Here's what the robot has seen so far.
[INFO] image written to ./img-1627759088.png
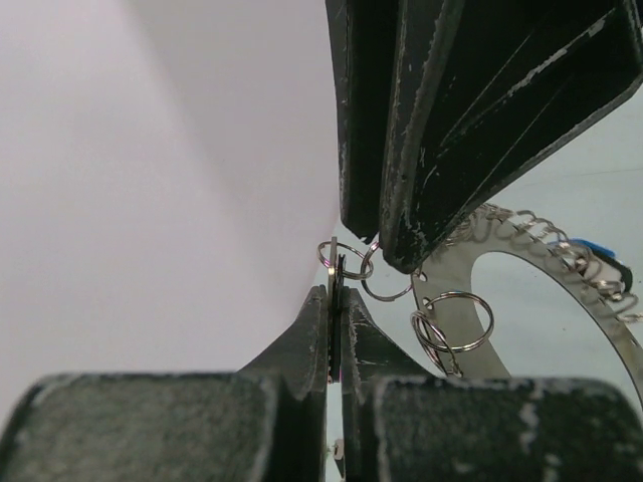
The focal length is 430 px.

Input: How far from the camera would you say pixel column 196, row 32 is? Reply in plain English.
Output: Seen from the camera, pixel column 196, row 32 lies at a depth of 65.8 cm.
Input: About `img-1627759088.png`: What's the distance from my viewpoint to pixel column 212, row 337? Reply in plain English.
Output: The distance from the camera to pixel column 212, row 337 comes out to 71.2 cm.
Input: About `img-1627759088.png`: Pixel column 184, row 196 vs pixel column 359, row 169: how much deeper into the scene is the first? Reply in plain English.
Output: Subtracting the depth of pixel column 359, row 169 from that of pixel column 184, row 196 gives 54.7 cm.
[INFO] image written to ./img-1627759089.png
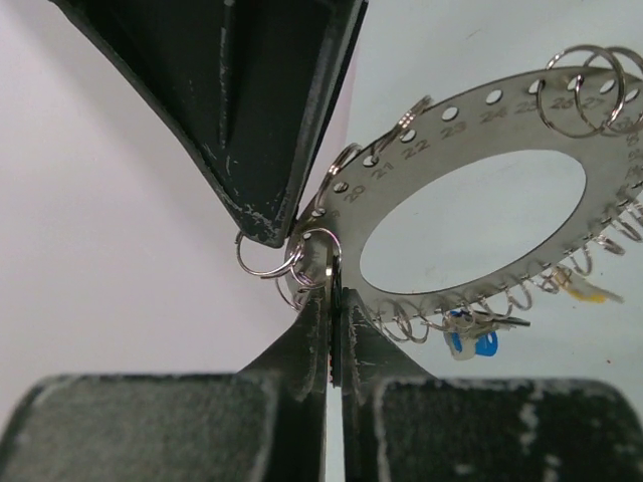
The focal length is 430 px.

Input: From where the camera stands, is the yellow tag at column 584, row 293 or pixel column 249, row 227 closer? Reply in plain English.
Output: Looking at the yellow tag at column 584, row 293 and pixel column 249, row 227, the camera sits closer to pixel column 249, row 227.
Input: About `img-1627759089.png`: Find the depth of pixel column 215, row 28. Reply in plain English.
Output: Measured from the camera, pixel column 215, row 28 is 9.7 cm away.
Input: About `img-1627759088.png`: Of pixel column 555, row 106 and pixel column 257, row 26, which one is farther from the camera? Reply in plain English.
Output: Seen from the camera, of pixel column 257, row 26 and pixel column 555, row 106 the further one is pixel column 257, row 26.
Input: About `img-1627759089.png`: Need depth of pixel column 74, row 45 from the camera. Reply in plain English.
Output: The distance between the lens and pixel column 74, row 45 is 63.3 cm.
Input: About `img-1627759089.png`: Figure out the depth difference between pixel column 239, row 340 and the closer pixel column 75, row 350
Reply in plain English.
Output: How much farther pixel column 239, row 340 is than pixel column 75, row 350 from the camera: 9.8 cm.
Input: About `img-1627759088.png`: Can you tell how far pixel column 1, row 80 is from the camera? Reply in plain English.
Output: The image puts pixel column 1, row 80 at a depth of 56.3 cm.
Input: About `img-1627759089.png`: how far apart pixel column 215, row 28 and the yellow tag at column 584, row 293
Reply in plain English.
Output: Going straight from pixel column 215, row 28 to the yellow tag at column 584, row 293 covers 35.9 cm.
